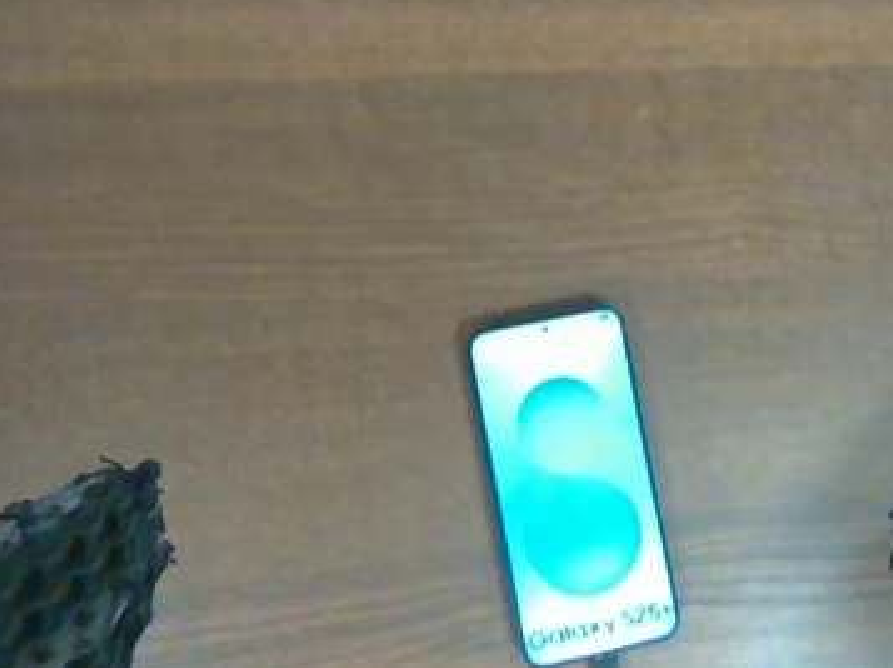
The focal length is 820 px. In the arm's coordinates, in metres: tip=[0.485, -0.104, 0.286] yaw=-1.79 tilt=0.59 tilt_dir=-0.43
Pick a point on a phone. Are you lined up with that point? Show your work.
Phone: at (551, 359)
Going straight down, the gripper lands at: (460, 375)
Offset right in the image ≈ 0.043 m
Offset up in the image ≈ 0.008 m
Image right, in the arm's axes = (cos(yaw), sin(yaw)) = (cos(-1.79), sin(-1.79)) = (-0.217, -0.976)
Image up, in the arm's axes = (-sin(yaw), cos(yaw)) = (0.976, -0.217)
Move = offset right · image right + offset up · image up = 0.043 · (-0.217, -0.976) + 0.008 · (0.976, -0.217) = (-0.002, -0.044) m
Goal = tip + move = (0.485, -0.104) + (-0.002, -0.044) = (0.483, -0.148) m
Distance to move = √((-0.002)² + (-0.044)²) = 0.044 m
Lined up (within 0.02 m)? 0.044 ≥ 0.02, so no
